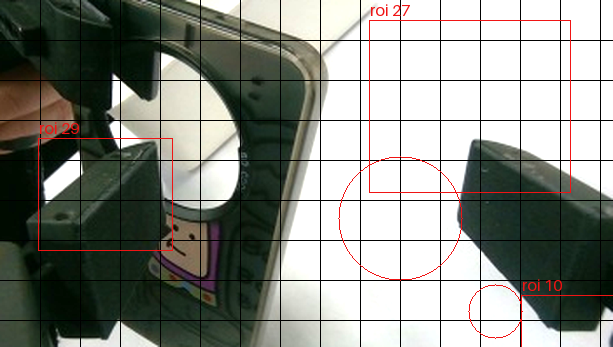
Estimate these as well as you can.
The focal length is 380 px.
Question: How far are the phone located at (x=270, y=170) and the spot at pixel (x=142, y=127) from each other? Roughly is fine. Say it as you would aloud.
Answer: two hundred thirty-five millimetres

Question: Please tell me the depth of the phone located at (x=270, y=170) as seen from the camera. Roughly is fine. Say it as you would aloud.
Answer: ninety-eight millimetres

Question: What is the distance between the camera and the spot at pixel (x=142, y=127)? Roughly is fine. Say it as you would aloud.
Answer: two hundred ninety-six millimetres

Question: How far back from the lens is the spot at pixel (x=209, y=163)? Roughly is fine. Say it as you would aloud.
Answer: three hundred forty-six millimetres

